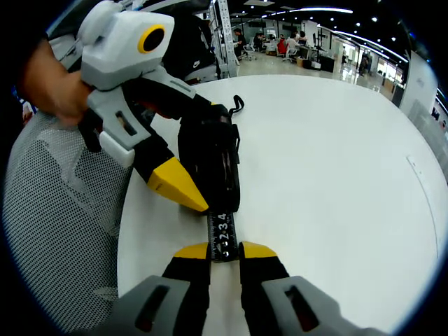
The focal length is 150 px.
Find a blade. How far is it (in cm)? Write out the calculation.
Position in the image: (222, 236)
Edge pixels: (208, 238), (236, 236)
Size in pixels = sqrt((236 - 208)^2 + (238 - 236)^2) = 28 px
Real size ≈ 2.1 cm
Depth = focal length * real size / size in pixels = 150 * 2.1 / 28 = 11.2 cm
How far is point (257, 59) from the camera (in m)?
3.455
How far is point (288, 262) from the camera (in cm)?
10.8
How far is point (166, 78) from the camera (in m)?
0.133
